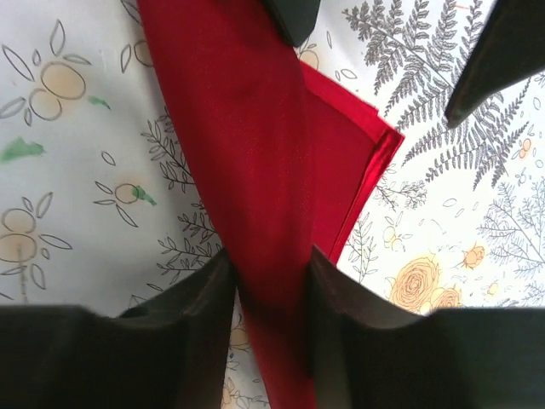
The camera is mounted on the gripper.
Input: which is nearer, the point at x=250, y=212 or the point at x=402, y=133
Output: The point at x=250, y=212
Input: How far is the point at x=189, y=164 from where the picture was taken?
Output: 13.1 centimeters
Input: Depth comparison between the point at x=317, y=42 and the point at x=37, y=286: which is farther?
Output: The point at x=317, y=42
Input: Guess how far the point at x=129, y=182 is from the lens.
Output: 12.8 centimeters
